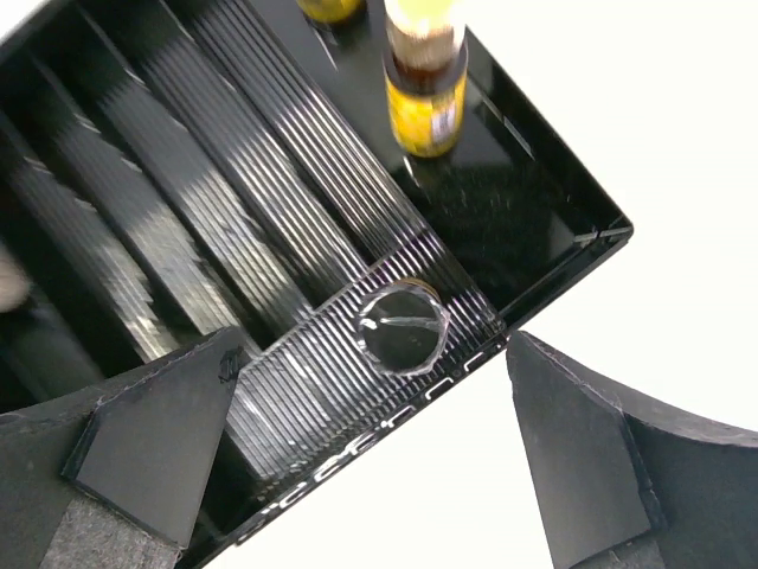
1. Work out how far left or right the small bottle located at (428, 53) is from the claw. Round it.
0.02 m right
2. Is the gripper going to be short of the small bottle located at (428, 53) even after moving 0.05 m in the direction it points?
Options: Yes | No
Yes
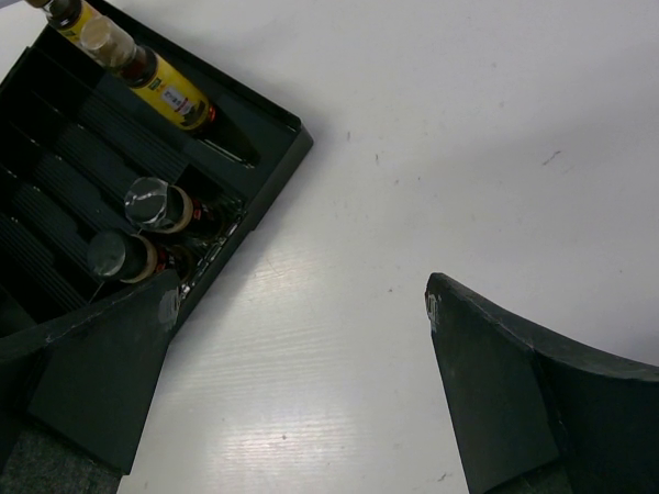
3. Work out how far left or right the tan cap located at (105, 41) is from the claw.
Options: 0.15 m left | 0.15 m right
0.15 m left
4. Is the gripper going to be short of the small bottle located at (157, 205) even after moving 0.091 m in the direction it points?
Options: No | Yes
Yes
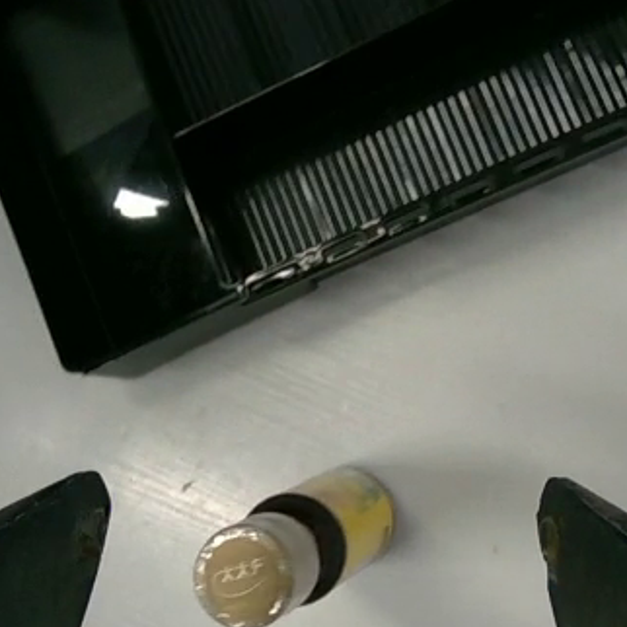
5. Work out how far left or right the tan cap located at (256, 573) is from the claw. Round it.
0.02 m left
